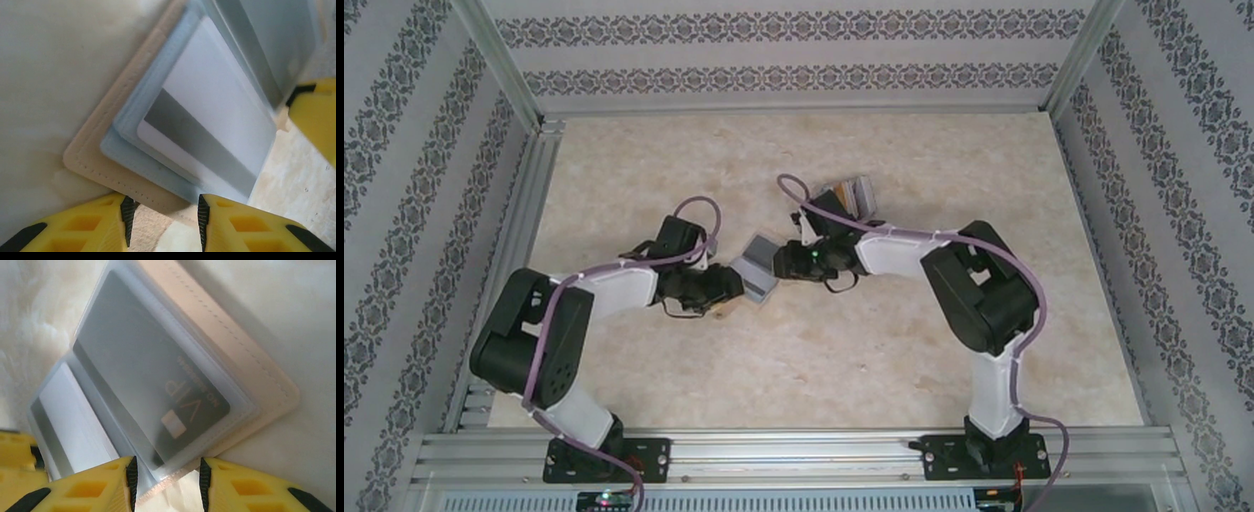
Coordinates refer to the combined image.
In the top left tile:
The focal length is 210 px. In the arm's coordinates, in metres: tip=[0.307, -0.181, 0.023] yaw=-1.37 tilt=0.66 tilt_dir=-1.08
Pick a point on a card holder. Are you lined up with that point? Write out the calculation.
Card holder: pixel (86, 155)
Spot straight below the gripper: (157, 195)
Error right in the image ≈ -0.030 m
Error up in the image ≈ 0.027 m
Image right, in the arm's axes = (cos(yaw), sin(yaw)) = (cos(-1.37), sin(-1.37)) = (0.199, -0.980)
Image up, in the arm's axes = (-sin(yaw), cos(yaw)) = (0.980, 0.199)
Move = error right × image right + error up × image up = -0.030 × (0.199, -0.980) + 0.027 × (0.980, 0.199) = (0.020, 0.035) m
Goal = tip + move = (0.307, -0.181) + (0.020, 0.035) = (0.327, -0.146) m
Length of the move = √(0.020² + 0.035²) = 0.040 m
Lined up (within 0.02 m)? 0.040 ≥ 0.02, so no
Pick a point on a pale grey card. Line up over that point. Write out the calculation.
Pale grey card: pixel (210, 131)
Spot straight below the gripper: (157, 195)
Error right in the image ≈ 0.028 m
Error up in the image ≈ 0.028 m
Image right, in the arm's axes = (cos(yaw), sin(yaw)) = (cos(-1.37), sin(-1.37)) = (0.199, -0.980)
Image up, in the arm's axes = (-sin(yaw), cos(yaw)) = (0.980, 0.199)
Move = error right × image right + error up × image up = 0.028 × (0.199, -0.980) + 0.028 × (0.980, 0.199) = (0.033, -0.022) m
Goal = tip + move = (0.307, -0.181) + (0.033, -0.022) = (0.340, -0.203) m
Length of the move = √(0.033² + (-0.022)²) = 0.040 m
Lined up already (within 0.02 m)? 0.040 ≥ 0.02, so no
